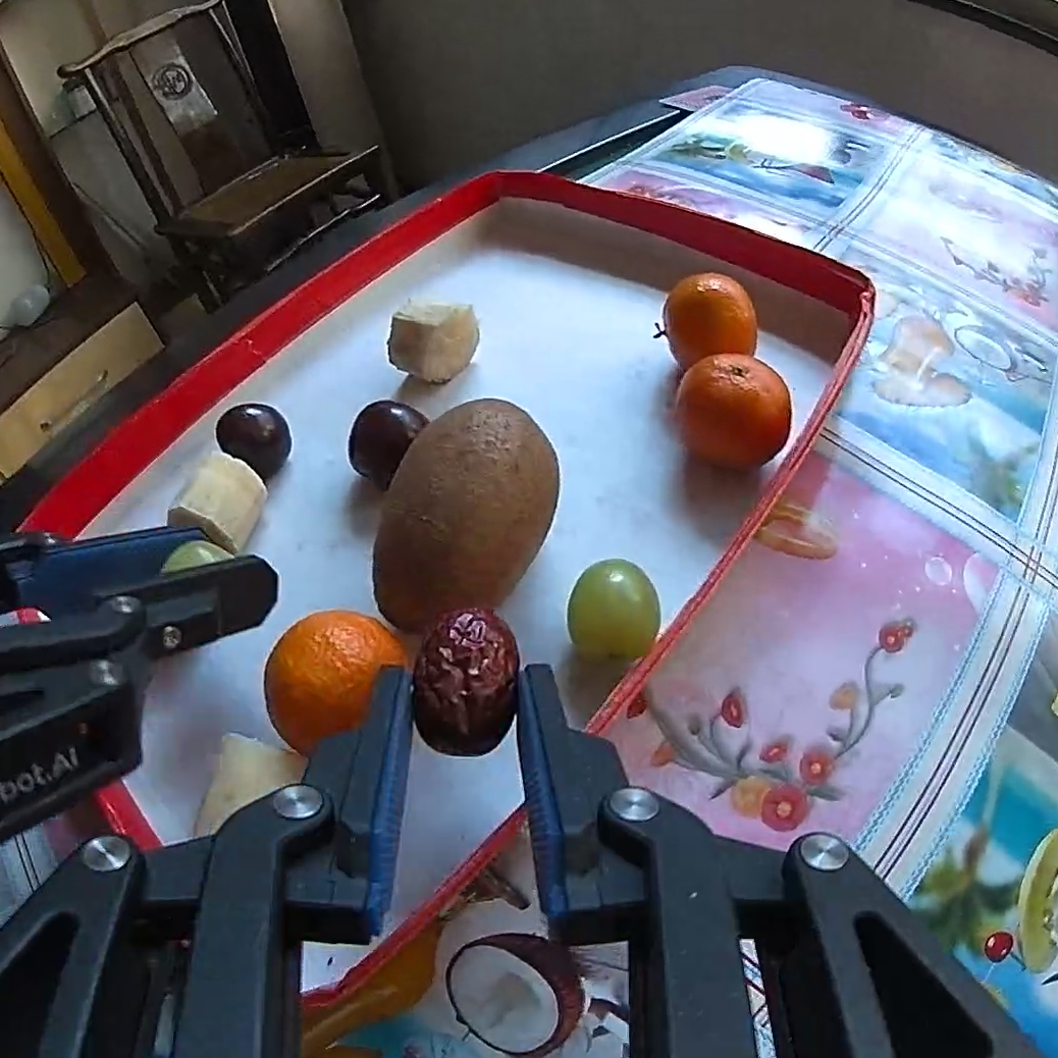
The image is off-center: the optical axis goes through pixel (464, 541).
Prompt: Output the position of the loose green grape relative to the camera: x, y, z in cm, axes x right, y down, z forward.
Response: (3.5, 1.9, 14.0)

Prompt: x, y, z in cm of the wrinkled dark red date relative to the camera (x right, y down, z forward)?
Response: (0.1, 2.8, 11.5)

Prompt: What is the position of the small orange mandarin in cm, measured from the camera along the axes x right, y down, z forward?
Response: (-2.7, 3.1, 12.8)

